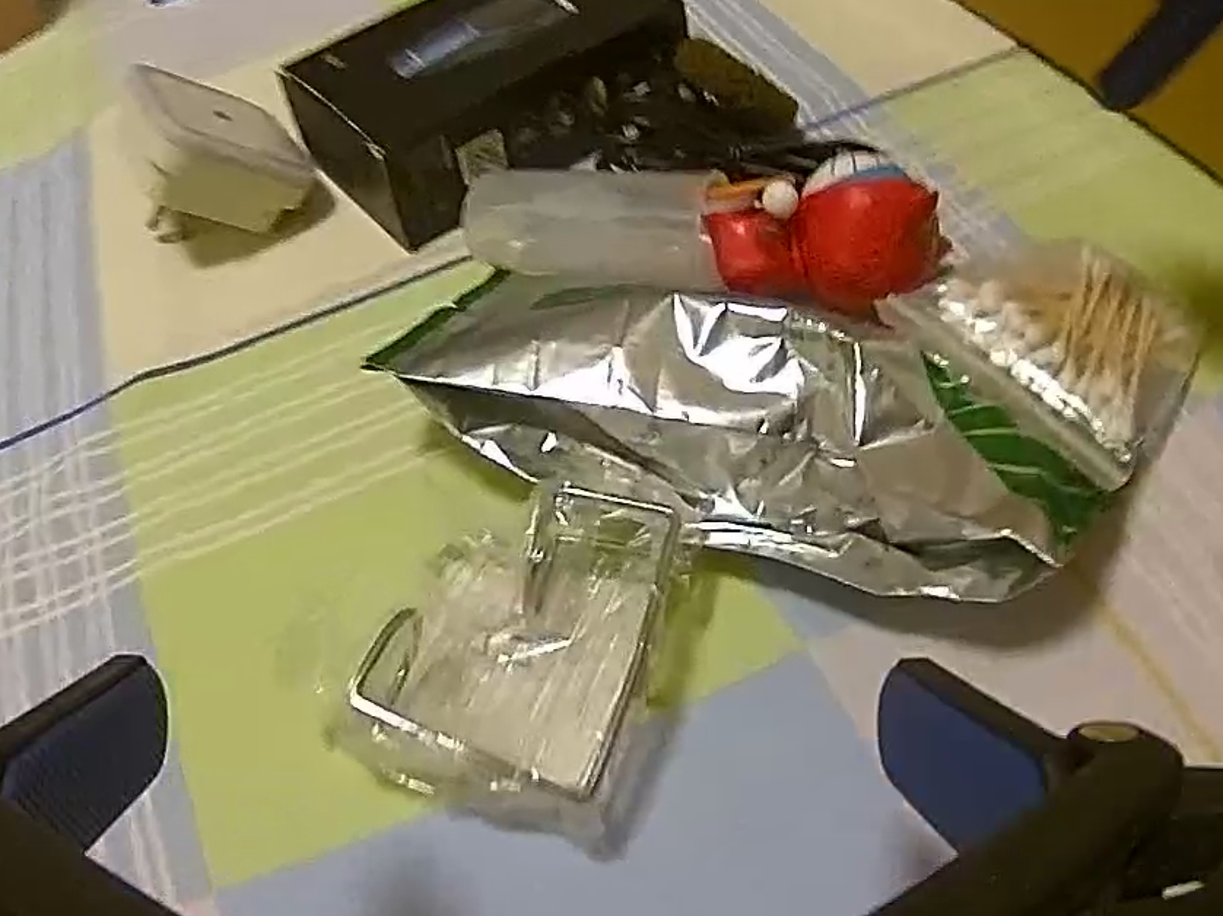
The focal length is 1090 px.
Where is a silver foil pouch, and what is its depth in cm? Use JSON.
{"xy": [800, 436], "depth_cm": 24.6}
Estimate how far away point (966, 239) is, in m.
0.328
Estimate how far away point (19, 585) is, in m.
0.290
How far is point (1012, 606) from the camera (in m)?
0.241
